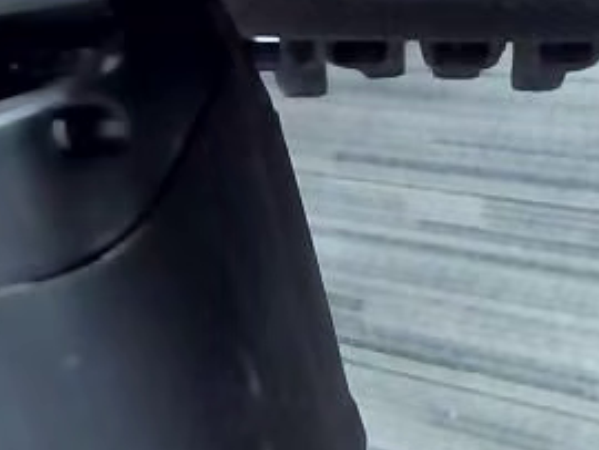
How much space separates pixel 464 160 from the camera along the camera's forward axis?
571 millimetres

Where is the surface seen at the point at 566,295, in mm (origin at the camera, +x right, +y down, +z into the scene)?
(217, 58, 531)

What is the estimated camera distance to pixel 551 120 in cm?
54.0

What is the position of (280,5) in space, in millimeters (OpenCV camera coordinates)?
(-2, -22, 68)

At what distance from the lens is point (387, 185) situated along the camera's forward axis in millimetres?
601

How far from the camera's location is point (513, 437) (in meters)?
0.546

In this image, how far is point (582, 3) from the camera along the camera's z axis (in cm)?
6.4

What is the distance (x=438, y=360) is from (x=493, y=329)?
5.6cm

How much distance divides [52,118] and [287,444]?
0.037 meters

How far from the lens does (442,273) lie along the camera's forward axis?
57.6cm

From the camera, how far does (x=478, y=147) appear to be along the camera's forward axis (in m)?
0.566

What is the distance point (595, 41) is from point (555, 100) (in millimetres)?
488

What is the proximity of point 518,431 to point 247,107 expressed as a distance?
0.549 m

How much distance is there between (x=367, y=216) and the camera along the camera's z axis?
1.999 ft

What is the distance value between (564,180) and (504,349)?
149mm

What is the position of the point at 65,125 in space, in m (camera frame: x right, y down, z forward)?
(-0.016, -0.007, 0.048)

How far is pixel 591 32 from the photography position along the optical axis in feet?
0.256
